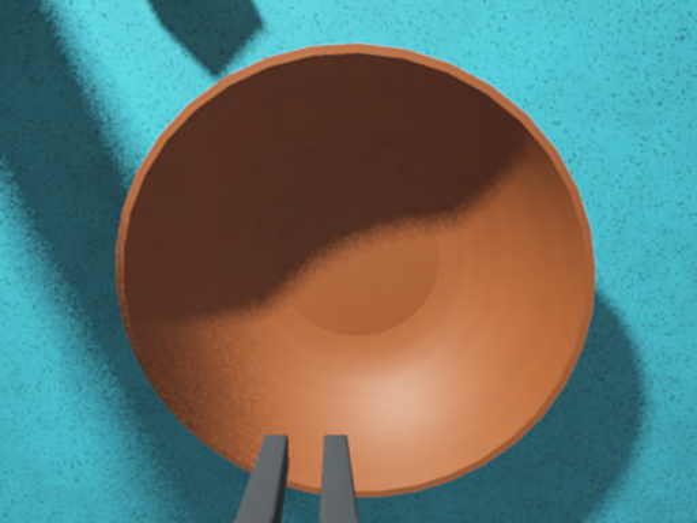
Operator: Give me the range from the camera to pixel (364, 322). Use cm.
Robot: 27 cm
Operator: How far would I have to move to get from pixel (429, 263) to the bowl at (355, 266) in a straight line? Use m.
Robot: 0.03 m
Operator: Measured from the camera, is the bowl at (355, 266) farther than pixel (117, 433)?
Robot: no
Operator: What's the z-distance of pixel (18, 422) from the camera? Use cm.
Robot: 30 cm
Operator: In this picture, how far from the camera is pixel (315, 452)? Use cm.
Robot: 25 cm
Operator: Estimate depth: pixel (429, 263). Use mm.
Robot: 257 mm
